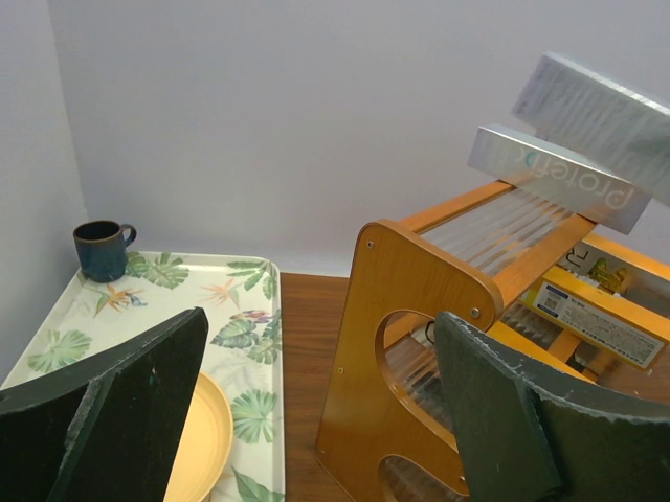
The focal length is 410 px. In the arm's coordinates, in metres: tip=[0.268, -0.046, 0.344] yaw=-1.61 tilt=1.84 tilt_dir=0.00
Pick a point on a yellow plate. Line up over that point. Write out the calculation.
Yellow plate: pixel (205, 443)
Where the gripper would land: below the image
Gap right in the image ≈ -0.091 m
Gap up in the image ≈ 0.144 m
Image right, in the arm's axes = (cos(yaw), sin(yaw)) = (cos(-1.61), sin(-1.61)) = (-0.039, -0.999)
Image up, in the arm's axes = (-sin(yaw), cos(yaw)) = (0.999, -0.039)
Move = gap right * image right + gap up * image up = -0.091 * (-0.039, -0.999) + 0.144 * (0.999, -0.039) = (0.147, 0.085) m
Target = tip + move = (0.268, -0.046) + (0.147, 0.085) = (0.415, 0.039) m
Distance to move = sqrt(0.147^2 + 0.085^2) = 0.170 m
Lined up before moving (within 0.02 m)? 0.170 >= 0.02, so no
